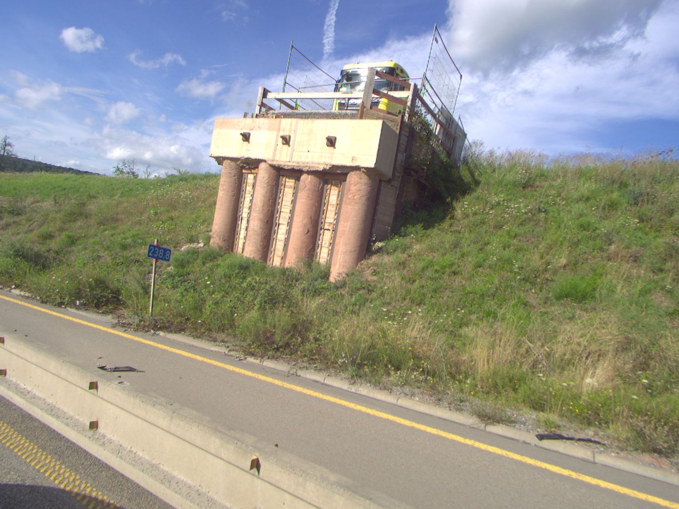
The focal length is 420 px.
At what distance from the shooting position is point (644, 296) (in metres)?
8.70

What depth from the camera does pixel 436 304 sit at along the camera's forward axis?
950 cm

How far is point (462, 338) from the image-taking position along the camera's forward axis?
770cm

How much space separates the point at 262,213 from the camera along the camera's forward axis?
1284 centimetres

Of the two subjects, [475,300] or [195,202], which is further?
[195,202]

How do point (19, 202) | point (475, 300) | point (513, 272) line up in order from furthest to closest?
1. point (19, 202)
2. point (513, 272)
3. point (475, 300)

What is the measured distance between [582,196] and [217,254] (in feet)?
36.6

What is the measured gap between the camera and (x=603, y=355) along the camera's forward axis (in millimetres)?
6384

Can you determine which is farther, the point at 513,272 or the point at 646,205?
the point at 646,205

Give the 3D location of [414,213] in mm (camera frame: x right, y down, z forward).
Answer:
(2217, -1177, 12571)

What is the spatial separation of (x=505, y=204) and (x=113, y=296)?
10.8 meters

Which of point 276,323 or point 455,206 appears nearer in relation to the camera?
point 276,323

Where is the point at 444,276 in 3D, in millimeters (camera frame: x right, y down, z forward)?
(2562, 515, 10407)

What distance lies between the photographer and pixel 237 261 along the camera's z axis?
12193 mm

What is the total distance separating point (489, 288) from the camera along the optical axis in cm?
957

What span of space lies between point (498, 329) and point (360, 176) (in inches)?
210

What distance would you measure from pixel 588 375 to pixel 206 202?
1524 centimetres

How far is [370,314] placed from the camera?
314 inches

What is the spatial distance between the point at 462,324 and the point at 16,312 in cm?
838

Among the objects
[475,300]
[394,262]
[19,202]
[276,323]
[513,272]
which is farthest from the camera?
[19,202]

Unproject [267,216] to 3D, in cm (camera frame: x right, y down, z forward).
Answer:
(-222, -114, 1285)

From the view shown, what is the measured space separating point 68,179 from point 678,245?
125 feet

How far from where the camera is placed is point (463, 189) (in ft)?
46.8
